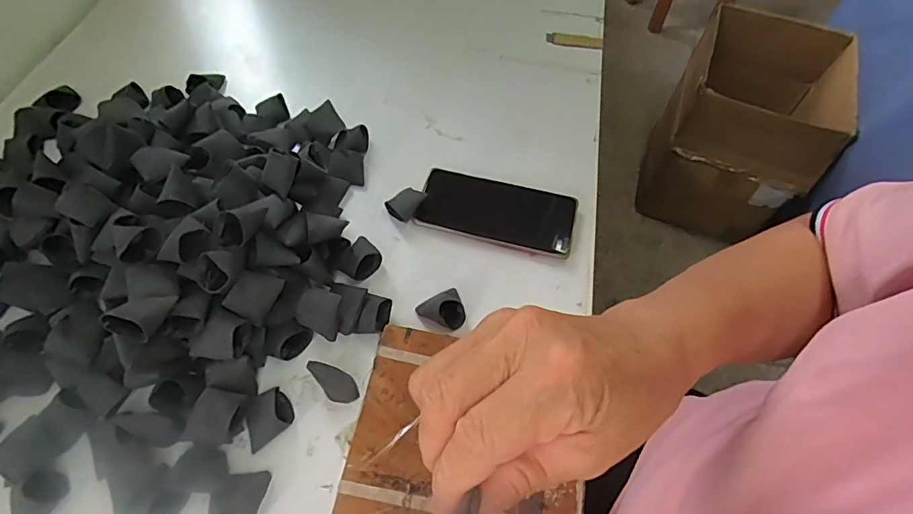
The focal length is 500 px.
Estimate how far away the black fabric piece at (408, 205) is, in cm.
51.7
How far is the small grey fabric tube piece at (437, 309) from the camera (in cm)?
45.2
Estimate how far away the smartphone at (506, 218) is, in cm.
52.1
